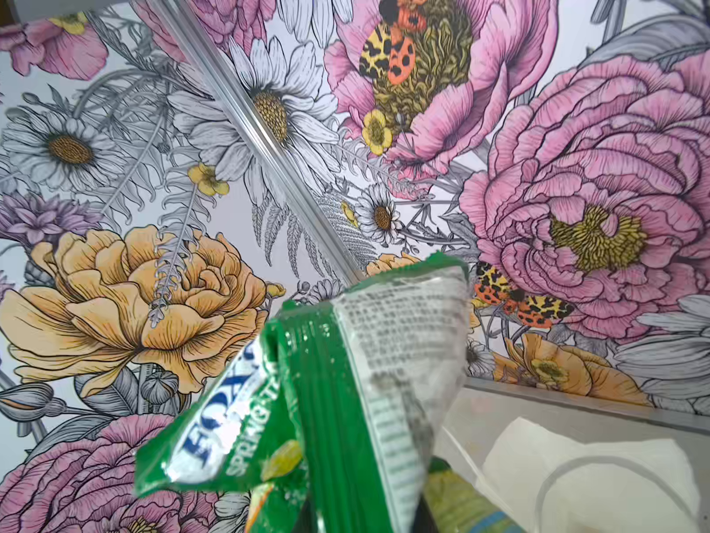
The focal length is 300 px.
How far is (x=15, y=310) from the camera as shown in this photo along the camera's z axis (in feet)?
1.355

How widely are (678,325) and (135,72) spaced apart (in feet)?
2.925

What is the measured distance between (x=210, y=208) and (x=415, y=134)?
39.4 cm

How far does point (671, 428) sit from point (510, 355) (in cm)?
23.7

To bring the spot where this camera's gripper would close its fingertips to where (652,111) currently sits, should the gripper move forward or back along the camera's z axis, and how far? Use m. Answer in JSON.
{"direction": "forward", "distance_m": 0.195}

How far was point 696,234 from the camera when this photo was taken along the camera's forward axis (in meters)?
0.311

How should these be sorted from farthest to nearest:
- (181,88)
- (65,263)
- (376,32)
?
(181,88)
(65,263)
(376,32)

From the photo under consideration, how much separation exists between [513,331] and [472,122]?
0.362m

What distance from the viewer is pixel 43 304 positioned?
1.411 ft

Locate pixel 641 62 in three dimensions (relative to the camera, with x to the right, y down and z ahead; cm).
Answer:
(26.2, -17.4, 27.5)

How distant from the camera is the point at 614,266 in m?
0.379

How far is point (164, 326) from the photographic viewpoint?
51.2 cm

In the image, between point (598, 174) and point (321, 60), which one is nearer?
point (598, 174)

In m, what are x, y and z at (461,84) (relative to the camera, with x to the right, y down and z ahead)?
(0.132, -0.210, 0.377)

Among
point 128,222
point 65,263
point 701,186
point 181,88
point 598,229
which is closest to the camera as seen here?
point 701,186

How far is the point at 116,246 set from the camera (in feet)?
1.600

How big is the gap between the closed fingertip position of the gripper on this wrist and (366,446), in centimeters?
3.6

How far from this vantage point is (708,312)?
13.41 inches

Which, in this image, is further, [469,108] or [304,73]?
[304,73]

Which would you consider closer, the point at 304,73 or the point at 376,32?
the point at 376,32

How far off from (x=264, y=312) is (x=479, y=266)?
425mm

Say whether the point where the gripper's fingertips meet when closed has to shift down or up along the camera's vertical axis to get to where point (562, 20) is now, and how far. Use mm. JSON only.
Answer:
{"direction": "up", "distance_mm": 276}

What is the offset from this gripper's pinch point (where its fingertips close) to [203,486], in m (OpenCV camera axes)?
(-0.041, -0.003, -0.017)

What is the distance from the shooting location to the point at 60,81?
47.4 centimetres

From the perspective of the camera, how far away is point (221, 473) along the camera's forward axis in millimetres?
75

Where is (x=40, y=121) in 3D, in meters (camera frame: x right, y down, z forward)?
(-0.451, -0.195, 0.455)

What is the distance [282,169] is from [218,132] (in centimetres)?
13.4
